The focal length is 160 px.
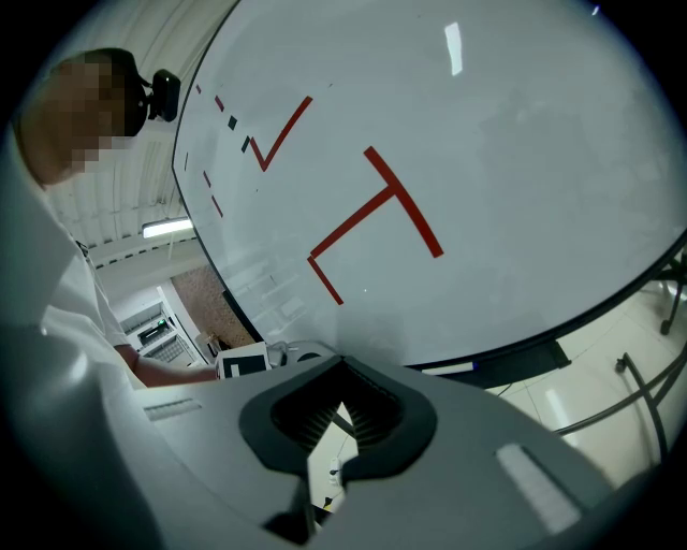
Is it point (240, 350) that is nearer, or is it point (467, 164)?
point (467, 164)

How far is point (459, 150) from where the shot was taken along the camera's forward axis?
99 mm

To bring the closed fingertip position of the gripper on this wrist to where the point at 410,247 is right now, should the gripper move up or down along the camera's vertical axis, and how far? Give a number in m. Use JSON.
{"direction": "up", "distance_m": 0.080}

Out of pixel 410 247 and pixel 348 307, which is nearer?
pixel 410 247

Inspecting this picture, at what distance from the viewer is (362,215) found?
16.4 cm

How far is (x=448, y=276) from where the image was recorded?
0.485ft

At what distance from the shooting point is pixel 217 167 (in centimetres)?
24.2

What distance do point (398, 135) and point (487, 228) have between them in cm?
11.4

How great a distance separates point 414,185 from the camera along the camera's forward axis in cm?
12.9

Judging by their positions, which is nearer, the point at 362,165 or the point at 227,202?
the point at 362,165

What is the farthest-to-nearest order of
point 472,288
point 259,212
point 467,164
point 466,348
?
1. point 259,212
2. point 466,348
3. point 472,288
4. point 467,164

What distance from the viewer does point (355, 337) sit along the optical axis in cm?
24.6

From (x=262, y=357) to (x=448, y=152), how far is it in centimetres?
29.4

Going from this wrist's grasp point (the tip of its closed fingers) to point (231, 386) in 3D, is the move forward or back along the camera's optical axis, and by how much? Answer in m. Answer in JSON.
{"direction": "back", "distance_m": 0.051}

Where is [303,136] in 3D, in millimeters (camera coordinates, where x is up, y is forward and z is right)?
(159, 152, -49)

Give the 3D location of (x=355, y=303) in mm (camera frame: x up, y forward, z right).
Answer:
(-40, 217, 14)

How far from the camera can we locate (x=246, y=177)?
0.22 metres

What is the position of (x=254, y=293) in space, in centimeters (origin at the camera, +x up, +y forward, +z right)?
(-4.5, 34.4, -20.9)

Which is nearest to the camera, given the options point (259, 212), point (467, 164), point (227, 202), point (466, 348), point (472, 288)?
point (467, 164)

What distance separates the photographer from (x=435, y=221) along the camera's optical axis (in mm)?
134

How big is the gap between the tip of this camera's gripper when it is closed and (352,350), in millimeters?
176

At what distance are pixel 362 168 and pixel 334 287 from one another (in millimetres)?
150

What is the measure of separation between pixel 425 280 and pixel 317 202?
5.93 inches

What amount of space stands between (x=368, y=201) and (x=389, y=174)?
3.3 centimetres

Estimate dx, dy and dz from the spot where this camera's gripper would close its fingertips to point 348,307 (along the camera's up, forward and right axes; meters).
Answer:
(0.005, 0.120, 0.010)

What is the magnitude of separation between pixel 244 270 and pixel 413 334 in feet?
1.15

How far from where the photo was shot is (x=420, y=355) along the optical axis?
7.98 inches
